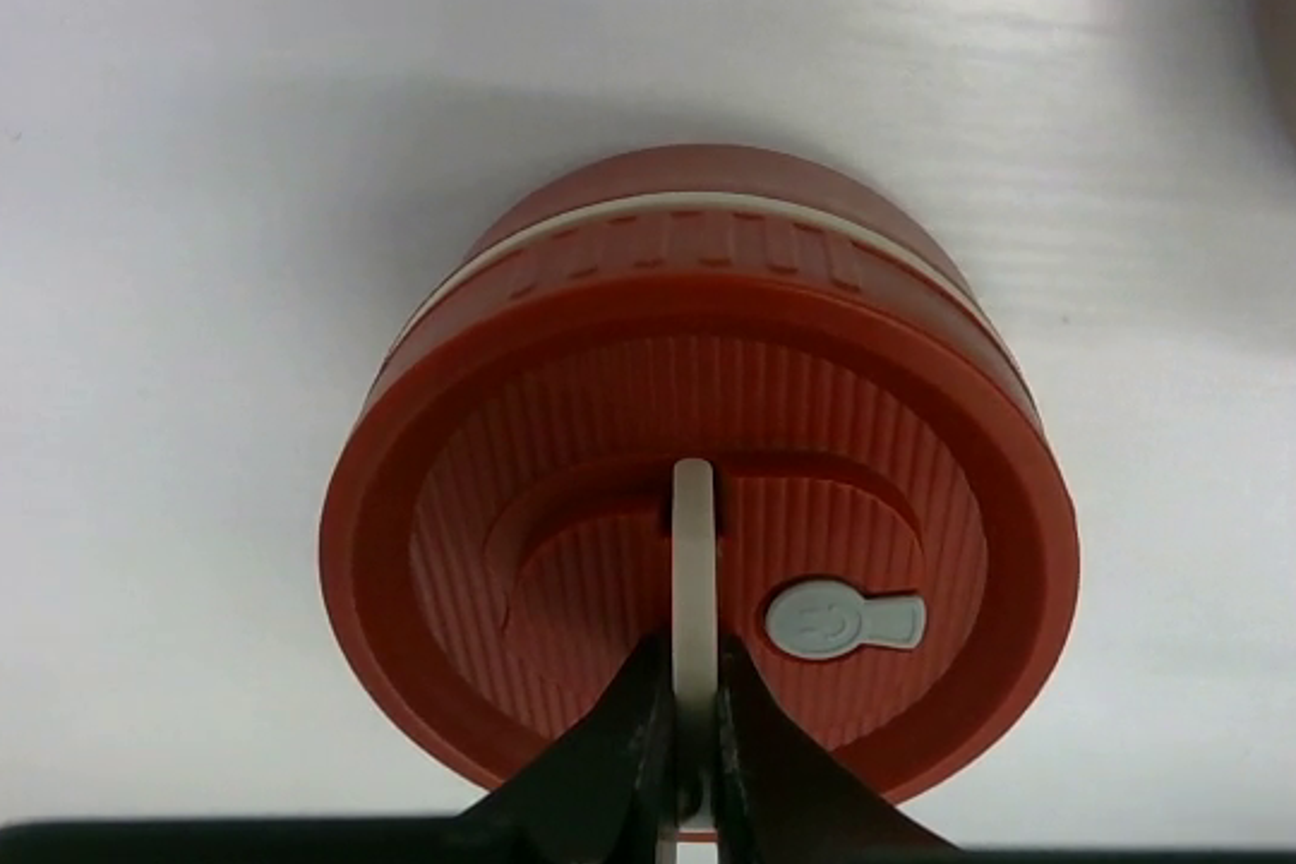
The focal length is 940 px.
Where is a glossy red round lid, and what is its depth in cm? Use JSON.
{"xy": [730, 308], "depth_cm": 11.6}
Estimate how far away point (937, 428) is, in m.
0.127
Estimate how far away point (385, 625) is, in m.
0.147
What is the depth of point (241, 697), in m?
0.252
